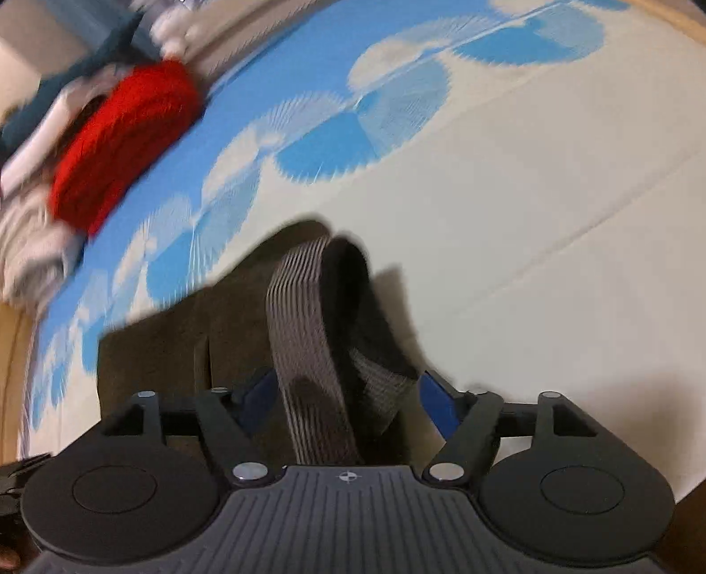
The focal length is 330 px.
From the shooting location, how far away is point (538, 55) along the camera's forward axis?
11.41 inches

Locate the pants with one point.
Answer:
(174, 344)

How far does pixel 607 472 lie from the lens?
46 mm

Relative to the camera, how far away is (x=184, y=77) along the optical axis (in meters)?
0.760

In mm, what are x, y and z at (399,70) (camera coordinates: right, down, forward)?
(66, -309, 400)

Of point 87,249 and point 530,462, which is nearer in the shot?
point 530,462

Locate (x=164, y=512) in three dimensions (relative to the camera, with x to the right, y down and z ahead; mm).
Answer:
(-32, 38, 40)

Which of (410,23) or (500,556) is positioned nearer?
(500,556)

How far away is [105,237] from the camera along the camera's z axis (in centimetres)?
75.3

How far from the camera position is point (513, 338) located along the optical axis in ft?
0.658

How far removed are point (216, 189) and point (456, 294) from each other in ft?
1.379

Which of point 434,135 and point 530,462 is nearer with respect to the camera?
point 530,462

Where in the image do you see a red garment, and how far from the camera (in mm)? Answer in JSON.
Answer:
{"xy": [126, 144], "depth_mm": 680}

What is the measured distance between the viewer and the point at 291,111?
1.592 ft

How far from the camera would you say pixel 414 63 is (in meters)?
0.392

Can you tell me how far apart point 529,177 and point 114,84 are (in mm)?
1098

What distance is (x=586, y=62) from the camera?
0.821 ft

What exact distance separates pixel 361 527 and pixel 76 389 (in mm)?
769

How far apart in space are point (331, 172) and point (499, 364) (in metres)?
0.271
